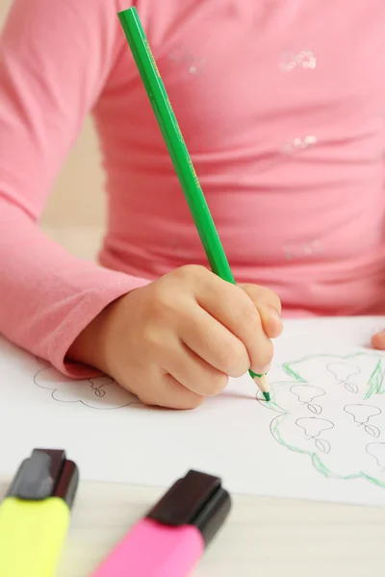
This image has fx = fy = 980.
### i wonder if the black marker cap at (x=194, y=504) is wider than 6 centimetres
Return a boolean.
False

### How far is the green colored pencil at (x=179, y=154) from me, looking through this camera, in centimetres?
Approx. 41 centimetres.

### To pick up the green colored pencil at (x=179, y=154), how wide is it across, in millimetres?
Approx. 6 millimetres.

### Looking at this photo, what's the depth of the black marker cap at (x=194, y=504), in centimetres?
Approx. 32 centimetres.

